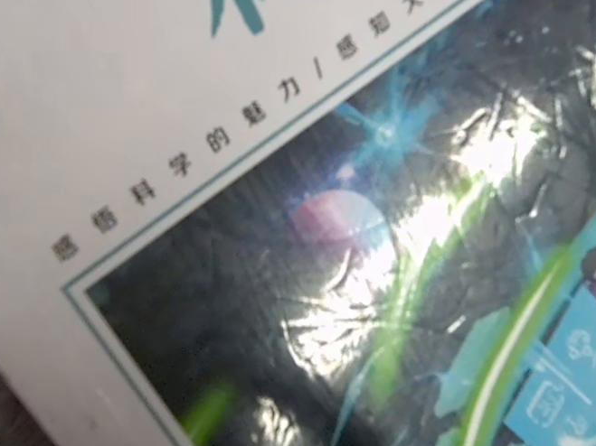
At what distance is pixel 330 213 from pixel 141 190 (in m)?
0.029

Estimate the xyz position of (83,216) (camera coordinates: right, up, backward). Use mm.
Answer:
(-30, 1, -84)

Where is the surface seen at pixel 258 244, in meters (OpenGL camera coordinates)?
(-0.006, -0.003, -0.092)

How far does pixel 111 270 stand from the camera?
87mm

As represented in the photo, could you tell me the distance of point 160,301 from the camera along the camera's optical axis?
0.090m

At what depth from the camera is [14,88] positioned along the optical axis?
78mm

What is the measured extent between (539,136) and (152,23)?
0.212 ft

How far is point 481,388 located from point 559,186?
0.035m

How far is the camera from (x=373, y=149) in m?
0.094

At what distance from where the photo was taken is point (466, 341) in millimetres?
106

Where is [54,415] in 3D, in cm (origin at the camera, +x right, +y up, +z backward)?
(-3.6, -2.6, -8.9)

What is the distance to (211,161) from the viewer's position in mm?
87

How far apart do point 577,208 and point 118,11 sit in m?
0.081

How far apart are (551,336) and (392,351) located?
0.099ft

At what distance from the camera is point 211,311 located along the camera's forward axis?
3.63 inches

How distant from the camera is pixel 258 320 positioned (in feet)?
0.311

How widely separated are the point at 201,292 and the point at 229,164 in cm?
1.8

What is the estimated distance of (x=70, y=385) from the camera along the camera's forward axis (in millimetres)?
88
